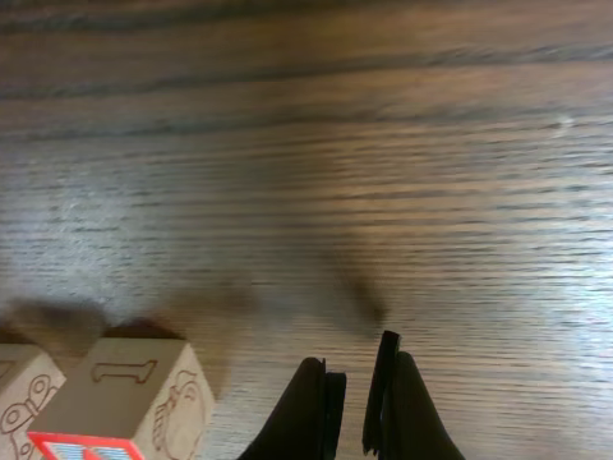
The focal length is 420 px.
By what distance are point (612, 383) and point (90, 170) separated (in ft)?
0.44

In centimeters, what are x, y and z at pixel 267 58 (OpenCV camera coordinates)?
(-0.7, -3.1, 7.5)

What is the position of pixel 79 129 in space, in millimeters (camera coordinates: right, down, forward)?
(-48, -21, 91)

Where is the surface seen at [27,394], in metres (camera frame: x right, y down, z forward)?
(-0.084, 0.050, 0.129)

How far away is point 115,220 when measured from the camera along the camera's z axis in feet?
0.34

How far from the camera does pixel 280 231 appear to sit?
0.09 meters

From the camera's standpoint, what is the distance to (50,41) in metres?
0.08

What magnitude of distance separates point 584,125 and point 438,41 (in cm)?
3.0

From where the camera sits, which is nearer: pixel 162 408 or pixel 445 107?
pixel 445 107

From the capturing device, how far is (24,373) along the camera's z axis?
0.13 metres

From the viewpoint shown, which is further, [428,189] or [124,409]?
[124,409]

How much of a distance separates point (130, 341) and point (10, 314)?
40 mm

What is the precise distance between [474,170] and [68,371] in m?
0.14

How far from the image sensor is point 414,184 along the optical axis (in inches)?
3.21

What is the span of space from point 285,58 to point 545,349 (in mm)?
89

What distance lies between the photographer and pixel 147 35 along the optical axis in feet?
0.25

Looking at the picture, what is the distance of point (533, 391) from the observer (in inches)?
4.12

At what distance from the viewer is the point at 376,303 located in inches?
3.92

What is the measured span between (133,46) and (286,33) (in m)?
0.03

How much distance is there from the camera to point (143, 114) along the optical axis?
0.09m

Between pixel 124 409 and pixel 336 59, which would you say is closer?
pixel 336 59
